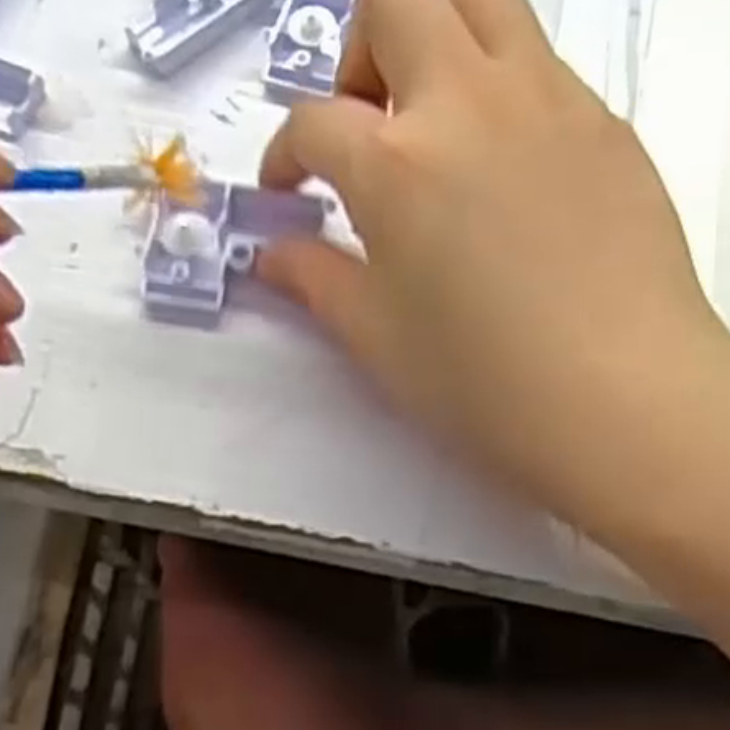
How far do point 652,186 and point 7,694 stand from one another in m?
0.457

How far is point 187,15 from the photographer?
1.153 feet

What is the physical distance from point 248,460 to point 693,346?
122 millimetres

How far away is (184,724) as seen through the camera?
0.536 meters

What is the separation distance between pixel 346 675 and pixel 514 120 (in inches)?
13.15

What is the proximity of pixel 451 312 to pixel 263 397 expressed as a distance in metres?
0.086

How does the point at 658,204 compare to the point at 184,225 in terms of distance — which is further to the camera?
the point at 184,225

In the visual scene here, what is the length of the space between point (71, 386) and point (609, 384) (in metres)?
0.151

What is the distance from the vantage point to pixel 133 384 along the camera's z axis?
0.315m

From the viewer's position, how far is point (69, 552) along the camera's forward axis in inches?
24.14

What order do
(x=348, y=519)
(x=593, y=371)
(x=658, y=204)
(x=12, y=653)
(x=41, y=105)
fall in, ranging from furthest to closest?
1. (x=12, y=653)
2. (x=41, y=105)
3. (x=348, y=519)
4. (x=658, y=204)
5. (x=593, y=371)

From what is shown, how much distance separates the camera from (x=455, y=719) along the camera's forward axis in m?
0.507

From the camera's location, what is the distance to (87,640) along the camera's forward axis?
2.431 feet

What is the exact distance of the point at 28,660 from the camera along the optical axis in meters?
0.600

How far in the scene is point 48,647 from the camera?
60.3cm

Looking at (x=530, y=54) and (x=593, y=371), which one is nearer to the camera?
(x=593, y=371)

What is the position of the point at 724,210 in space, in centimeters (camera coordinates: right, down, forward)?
(10.1, -4.3, 32.6)

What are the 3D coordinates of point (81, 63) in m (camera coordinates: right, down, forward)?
(-0.084, -0.090, 0.351)

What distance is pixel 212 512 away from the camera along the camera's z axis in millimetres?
300

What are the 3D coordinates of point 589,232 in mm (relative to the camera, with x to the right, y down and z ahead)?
(46, -27, 241)

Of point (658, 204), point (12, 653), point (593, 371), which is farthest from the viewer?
point (12, 653)

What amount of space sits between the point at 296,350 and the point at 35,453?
0.072 metres
